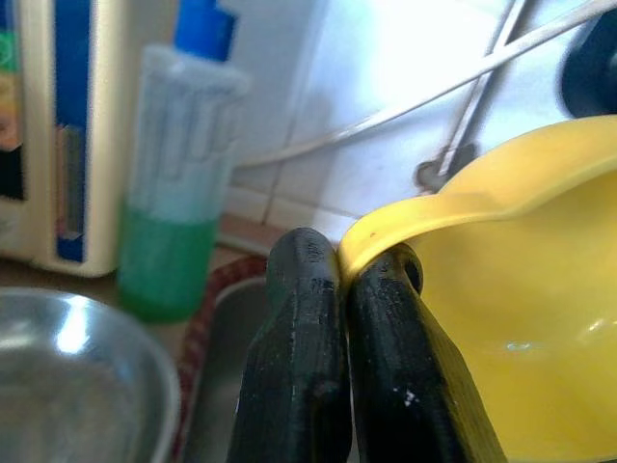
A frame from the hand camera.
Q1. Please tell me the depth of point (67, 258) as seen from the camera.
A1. I'd say 0.253 m.

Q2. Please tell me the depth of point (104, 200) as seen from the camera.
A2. I'd say 0.238 m.

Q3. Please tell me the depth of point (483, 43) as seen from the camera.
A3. I'd say 0.375 m.

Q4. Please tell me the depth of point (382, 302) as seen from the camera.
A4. I'd say 0.067 m.

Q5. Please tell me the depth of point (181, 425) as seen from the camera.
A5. I'd say 0.221 m.

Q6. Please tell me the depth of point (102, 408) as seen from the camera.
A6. I'd say 0.207 m.

